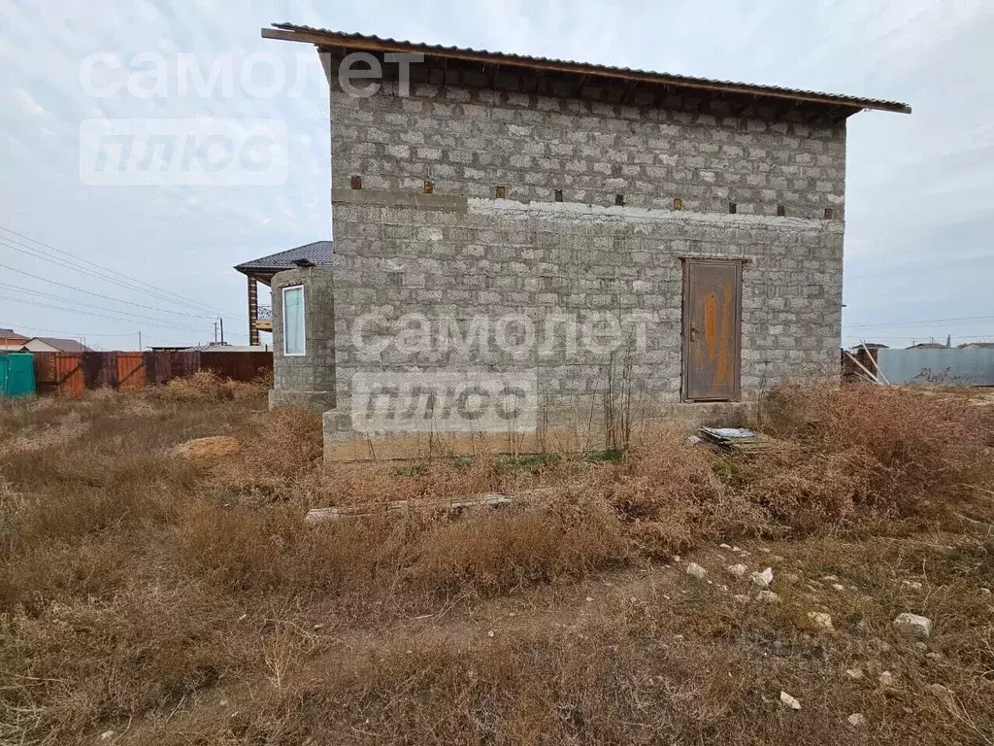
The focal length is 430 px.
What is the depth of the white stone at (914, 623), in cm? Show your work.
Endpoints: (894, 619), (931, 629)
Physical size ≈ 21.7 cm
Apparent size = √((931 - 894)² + (629 - 619)²) = 38 px
Depth = focal length × physical size / apparent size = 430 × 21.7 / 38 = 245.6 cm
